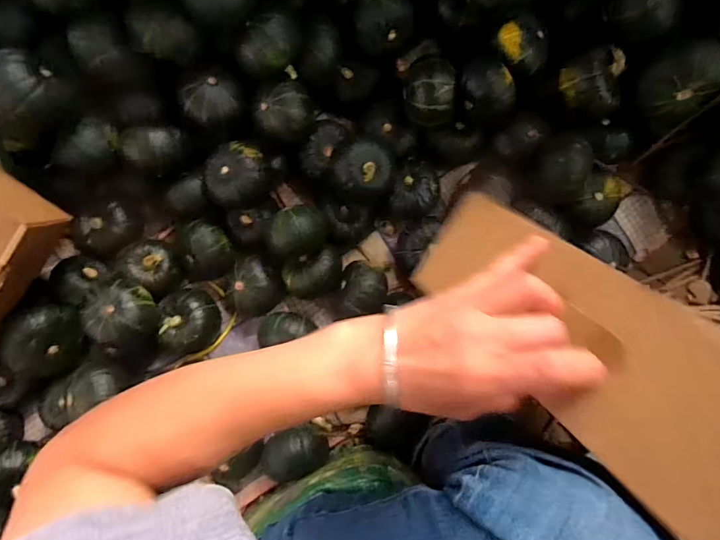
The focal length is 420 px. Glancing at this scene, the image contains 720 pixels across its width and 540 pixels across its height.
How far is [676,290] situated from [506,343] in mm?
572

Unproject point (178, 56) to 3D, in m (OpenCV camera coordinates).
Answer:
(-0.222, -0.262, 0.518)

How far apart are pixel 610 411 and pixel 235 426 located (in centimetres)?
21.6

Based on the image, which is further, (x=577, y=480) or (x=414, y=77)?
(x=414, y=77)

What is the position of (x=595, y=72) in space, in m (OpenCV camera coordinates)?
(0.298, -0.251, 0.534)

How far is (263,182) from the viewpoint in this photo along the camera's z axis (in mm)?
555

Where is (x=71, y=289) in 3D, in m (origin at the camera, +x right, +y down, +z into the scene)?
(-0.402, 0.027, 0.591)

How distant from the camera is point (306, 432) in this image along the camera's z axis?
571 mm

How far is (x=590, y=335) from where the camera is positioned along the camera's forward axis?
0.758 ft

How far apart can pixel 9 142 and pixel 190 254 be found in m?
0.260

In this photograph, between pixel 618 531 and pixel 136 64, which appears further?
pixel 136 64

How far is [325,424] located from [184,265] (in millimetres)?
307

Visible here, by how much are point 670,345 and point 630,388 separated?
28 millimetres

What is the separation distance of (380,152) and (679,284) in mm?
497

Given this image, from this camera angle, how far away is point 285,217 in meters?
0.549

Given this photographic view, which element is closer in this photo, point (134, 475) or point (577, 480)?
point (577, 480)

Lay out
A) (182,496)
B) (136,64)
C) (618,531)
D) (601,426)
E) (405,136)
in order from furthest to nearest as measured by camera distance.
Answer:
(405,136), (136,64), (182,496), (601,426), (618,531)

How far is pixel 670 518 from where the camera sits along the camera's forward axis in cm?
18.6

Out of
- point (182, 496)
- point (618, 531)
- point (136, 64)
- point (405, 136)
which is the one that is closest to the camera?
point (618, 531)

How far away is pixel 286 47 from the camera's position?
514 millimetres

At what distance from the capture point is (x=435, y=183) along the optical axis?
1.970ft

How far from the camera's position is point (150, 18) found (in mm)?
491

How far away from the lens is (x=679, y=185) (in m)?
0.610
